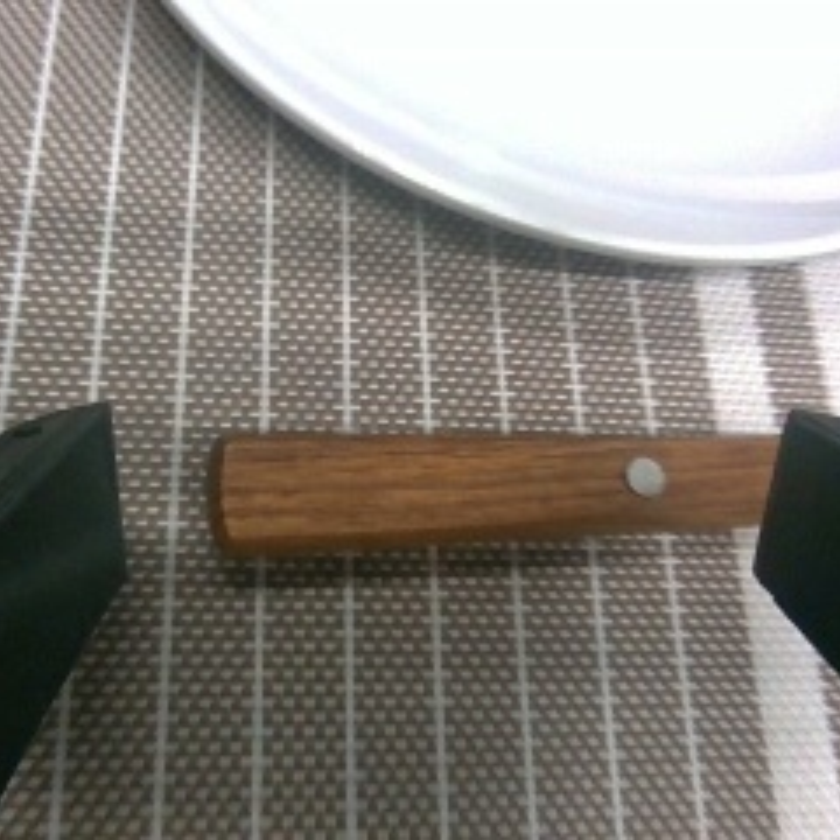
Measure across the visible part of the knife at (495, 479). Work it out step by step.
Actual size ≈ 1.5 cm
Edge pixels: (495, 435), (495, 540)
Size in the image = 540 - 435 = 105 px
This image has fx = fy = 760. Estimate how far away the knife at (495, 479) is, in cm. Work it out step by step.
Depth = focal length × actual size / size in the image = 760 × 1.5 / 105 = 10.9 cm
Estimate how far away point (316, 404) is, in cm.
11.8
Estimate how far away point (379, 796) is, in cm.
10.3
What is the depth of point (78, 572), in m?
0.081
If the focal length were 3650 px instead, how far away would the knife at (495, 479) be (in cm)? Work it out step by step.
Depth = focal length × actual size / size in the image = 3650 × 1.5 / 105 = 52.1 cm
